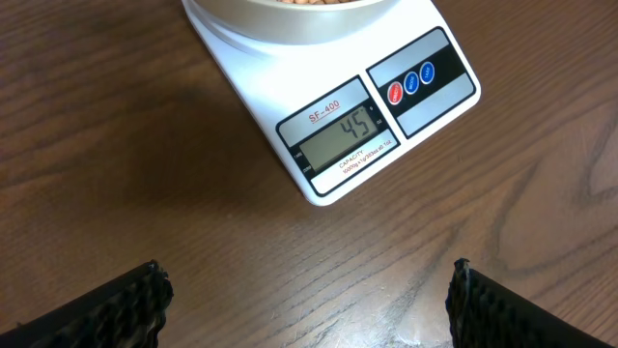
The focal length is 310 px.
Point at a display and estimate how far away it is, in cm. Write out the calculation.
Pixel: (342, 135)
Edge pixels: (307, 158), (370, 118)
Size in the image = √((370 - 307)² + (158 - 118)²) = 75 px
Real size ≈ 5.1 cm
Distance = focal length × real size / size in the image = 310 × 5.1 / 75 = 21.1 cm
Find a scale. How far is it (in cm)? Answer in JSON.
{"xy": [351, 97], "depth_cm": 20.8}
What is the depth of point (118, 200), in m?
0.196
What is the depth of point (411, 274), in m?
0.220
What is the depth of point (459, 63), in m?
0.225
